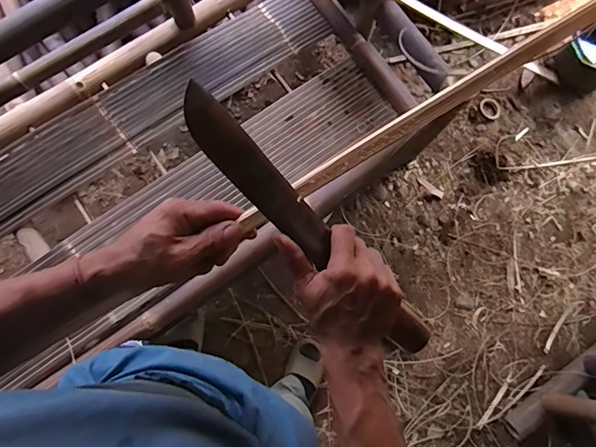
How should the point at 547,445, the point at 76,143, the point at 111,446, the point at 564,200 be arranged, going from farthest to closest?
the point at 564,200
the point at 547,445
the point at 76,143
the point at 111,446

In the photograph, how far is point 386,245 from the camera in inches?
57.45

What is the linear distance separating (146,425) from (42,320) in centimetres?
13.3

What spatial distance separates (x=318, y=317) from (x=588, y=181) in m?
1.495

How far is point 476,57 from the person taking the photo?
1574mm

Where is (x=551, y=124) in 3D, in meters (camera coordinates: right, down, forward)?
(0.898, -0.349, 1.551)

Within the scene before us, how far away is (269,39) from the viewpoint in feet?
4.028

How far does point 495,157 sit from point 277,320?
92.9 centimetres

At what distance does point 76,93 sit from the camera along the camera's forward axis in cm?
115.6

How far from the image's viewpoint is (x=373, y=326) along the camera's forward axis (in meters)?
0.407

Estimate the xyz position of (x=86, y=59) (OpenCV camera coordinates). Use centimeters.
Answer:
(-56.0, -43.3, 116.0)

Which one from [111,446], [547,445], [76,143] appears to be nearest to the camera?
[111,446]

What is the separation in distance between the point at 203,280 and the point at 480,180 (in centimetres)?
99.9

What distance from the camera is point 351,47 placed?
1.210 metres

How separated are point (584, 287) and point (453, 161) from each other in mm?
588

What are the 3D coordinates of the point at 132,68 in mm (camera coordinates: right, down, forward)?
(-443, -414, 1172)

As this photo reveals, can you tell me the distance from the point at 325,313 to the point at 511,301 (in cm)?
124.1

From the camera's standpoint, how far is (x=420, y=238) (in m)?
1.461

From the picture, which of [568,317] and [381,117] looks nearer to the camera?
[381,117]

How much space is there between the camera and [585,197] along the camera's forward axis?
4.914 ft

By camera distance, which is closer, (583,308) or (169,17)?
(169,17)

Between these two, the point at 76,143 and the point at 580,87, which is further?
the point at 580,87

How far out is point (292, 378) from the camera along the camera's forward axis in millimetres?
1311
